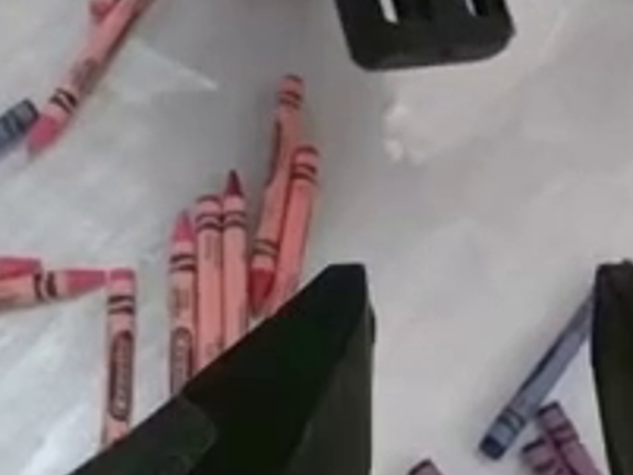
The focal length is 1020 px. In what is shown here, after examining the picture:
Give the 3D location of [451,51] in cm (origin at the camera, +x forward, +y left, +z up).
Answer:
(32.3, -4.4, 6.0)

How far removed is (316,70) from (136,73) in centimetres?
6.8

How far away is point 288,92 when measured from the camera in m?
0.38

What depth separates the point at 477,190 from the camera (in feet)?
1.25

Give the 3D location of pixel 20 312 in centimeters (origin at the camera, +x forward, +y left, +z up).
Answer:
(33.9, 9.4, -2.3)

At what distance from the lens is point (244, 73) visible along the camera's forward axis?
1.271ft

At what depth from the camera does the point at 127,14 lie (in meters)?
0.38

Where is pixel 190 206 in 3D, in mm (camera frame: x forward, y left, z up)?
(362, 43, 12)

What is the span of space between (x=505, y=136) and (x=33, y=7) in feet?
0.61

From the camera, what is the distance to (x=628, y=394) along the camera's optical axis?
0.09 meters

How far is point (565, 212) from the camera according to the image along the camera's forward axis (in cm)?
38.2

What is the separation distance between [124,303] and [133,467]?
0.28 m

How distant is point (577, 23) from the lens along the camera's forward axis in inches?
16.57

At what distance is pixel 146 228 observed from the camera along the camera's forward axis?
356mm

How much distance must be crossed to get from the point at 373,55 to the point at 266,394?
0.821 ft

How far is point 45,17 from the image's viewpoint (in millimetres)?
386
